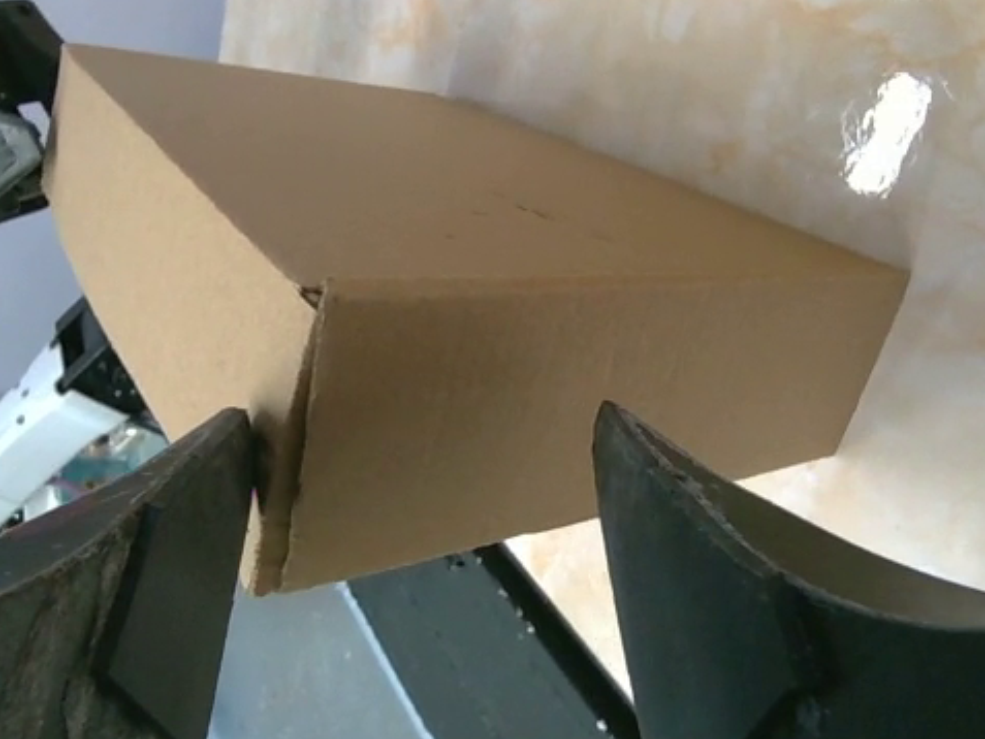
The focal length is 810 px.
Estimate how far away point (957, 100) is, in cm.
21.5
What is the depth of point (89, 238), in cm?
24.5
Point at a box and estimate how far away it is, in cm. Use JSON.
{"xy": [418, 281], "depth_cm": 13.7}
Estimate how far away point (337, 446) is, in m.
0.138
